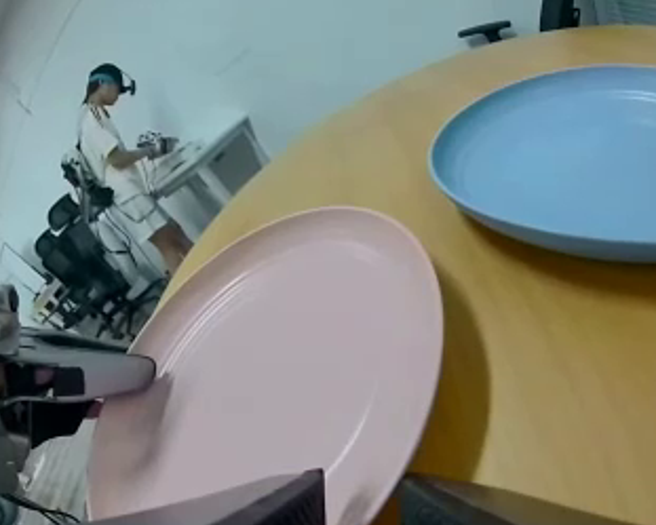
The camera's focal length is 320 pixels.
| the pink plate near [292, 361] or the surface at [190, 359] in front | the pink plate near [292, 361] |
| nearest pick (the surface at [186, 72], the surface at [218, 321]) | the surface at [218, 321] |
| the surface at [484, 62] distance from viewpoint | 50.5 centimeters |
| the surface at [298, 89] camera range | 187.1 centimeters |
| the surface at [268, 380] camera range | 16.2 centimeters |
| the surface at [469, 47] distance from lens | 143.8 centimeters |
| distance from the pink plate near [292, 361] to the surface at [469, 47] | 188.4 centimeters |
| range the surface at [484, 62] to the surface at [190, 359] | 64.5 centimeters |
